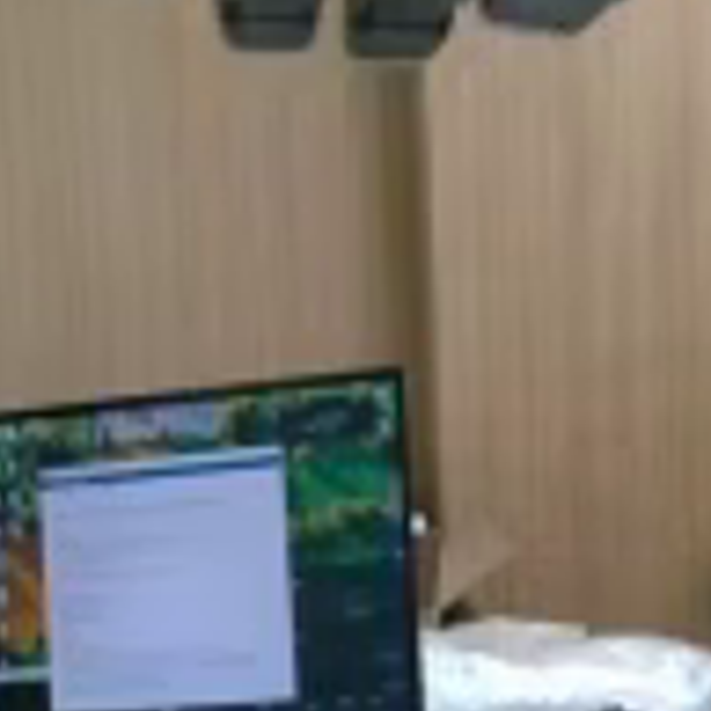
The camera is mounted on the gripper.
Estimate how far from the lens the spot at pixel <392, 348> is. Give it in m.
2.812 metres

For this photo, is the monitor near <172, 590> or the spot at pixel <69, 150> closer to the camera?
The monitor near <172, 590>

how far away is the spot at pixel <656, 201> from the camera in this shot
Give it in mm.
2740 millimetres

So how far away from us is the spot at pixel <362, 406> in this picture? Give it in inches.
42.7 inches

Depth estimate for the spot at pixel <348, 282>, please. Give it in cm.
278.5 centimetres

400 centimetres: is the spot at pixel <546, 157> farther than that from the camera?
No

